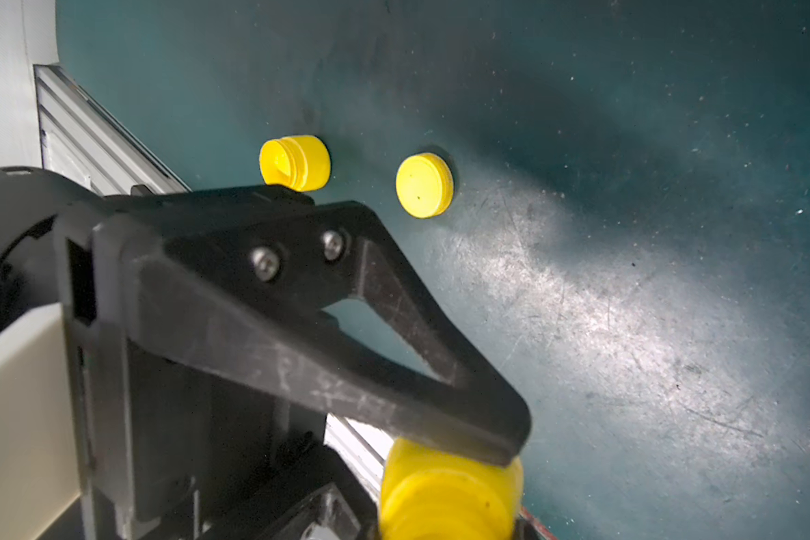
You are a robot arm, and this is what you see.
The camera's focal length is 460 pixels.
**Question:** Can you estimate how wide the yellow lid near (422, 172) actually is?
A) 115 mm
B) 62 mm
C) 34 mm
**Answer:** C) 34 mm

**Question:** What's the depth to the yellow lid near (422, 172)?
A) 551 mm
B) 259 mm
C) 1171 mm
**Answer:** B) 259 mm

